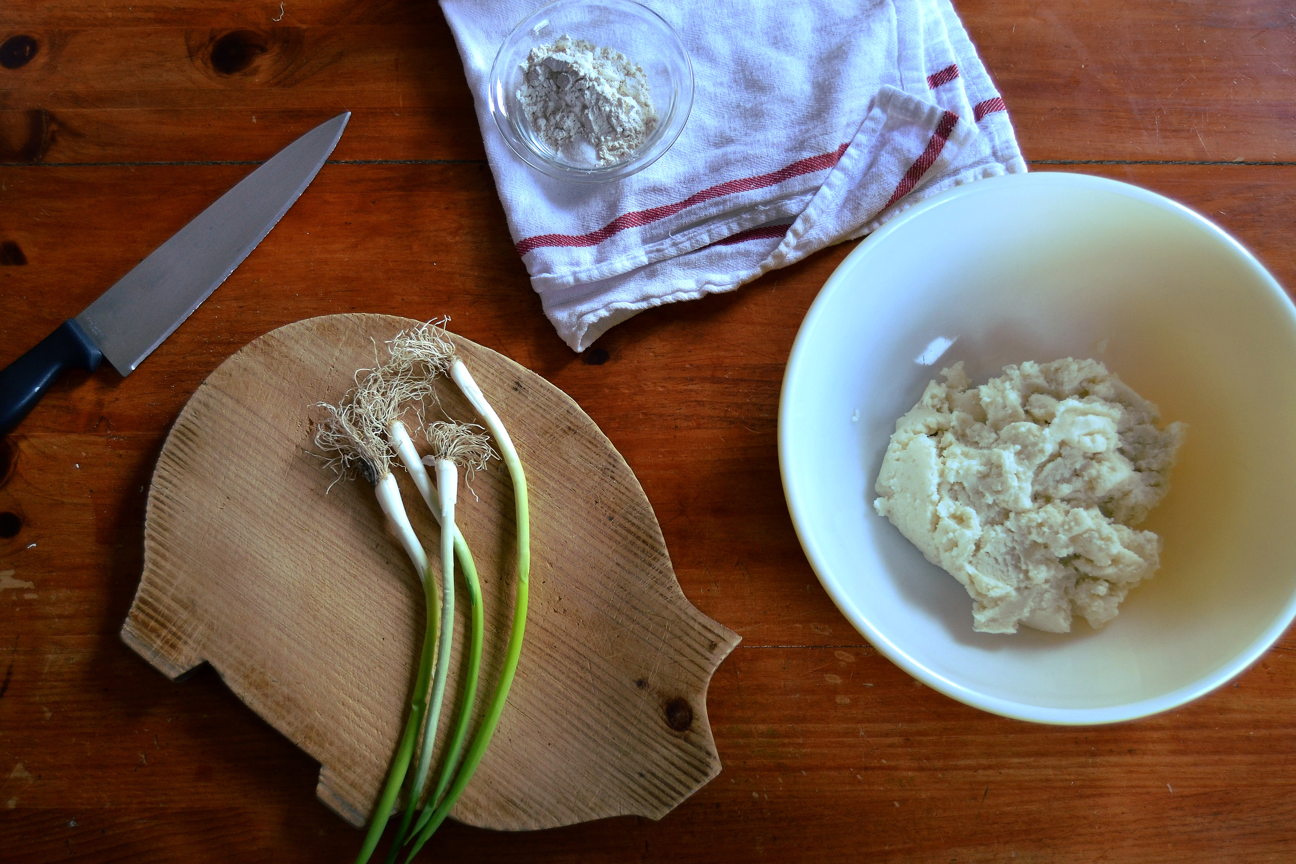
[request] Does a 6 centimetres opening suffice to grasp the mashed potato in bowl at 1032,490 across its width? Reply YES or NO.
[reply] NO
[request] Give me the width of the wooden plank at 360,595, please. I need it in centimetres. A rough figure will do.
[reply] 25 centimetres
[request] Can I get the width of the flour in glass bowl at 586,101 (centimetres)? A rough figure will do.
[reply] 8 centimetres
